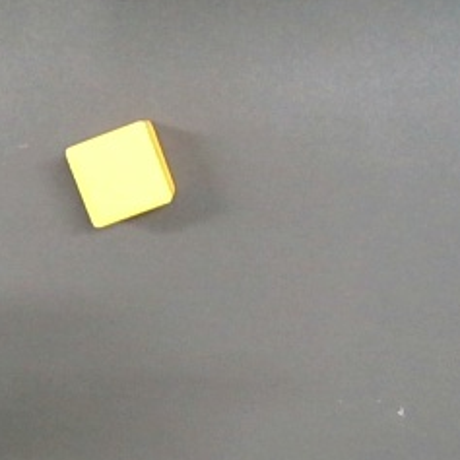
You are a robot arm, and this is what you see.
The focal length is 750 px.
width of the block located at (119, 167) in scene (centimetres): 5.2
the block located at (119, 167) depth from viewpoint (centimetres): 43.8
